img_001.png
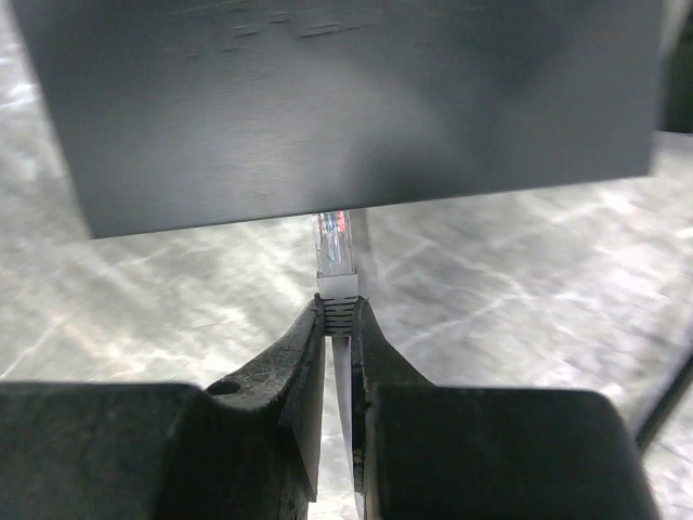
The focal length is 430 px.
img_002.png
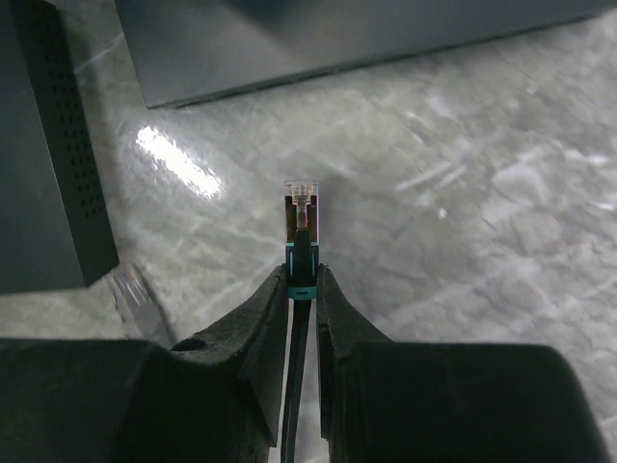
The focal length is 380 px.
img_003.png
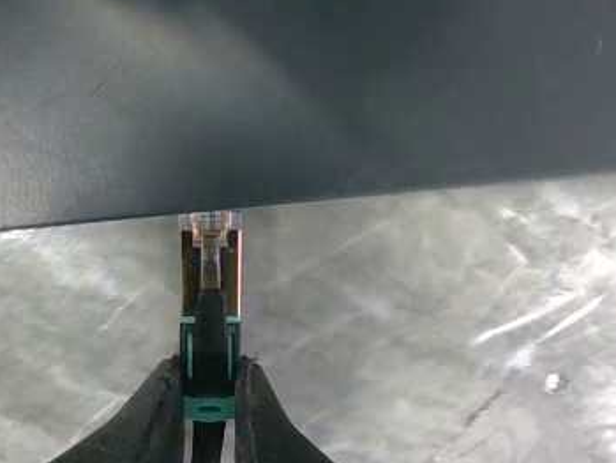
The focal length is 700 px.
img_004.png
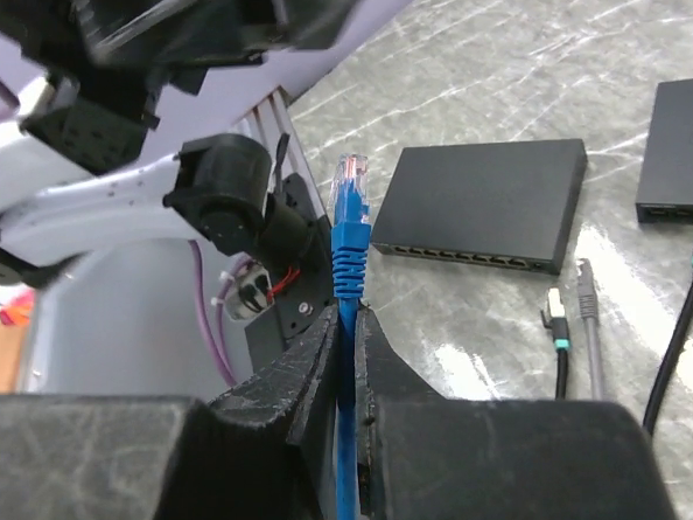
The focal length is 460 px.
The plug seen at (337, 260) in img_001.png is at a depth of fourteen centimetres.
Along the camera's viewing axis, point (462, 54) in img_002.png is fourteen centimetres out.
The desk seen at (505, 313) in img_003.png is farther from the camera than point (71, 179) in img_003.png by four centimetres.
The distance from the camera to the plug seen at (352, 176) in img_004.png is fourteen centimetres.
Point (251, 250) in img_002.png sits sixteen centimetres from the camera.
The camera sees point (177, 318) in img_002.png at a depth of seventeen centimetres.
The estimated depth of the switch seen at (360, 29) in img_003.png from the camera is twelve centimetres.
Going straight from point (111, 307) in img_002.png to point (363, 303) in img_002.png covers eleven centimetres.
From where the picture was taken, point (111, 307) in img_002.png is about seventeen centimetres away.
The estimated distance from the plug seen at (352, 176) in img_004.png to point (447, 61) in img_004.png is forty-one centimetres.
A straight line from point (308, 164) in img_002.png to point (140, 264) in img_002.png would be eight centimetres long.
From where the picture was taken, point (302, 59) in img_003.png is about twelve centimetres away.
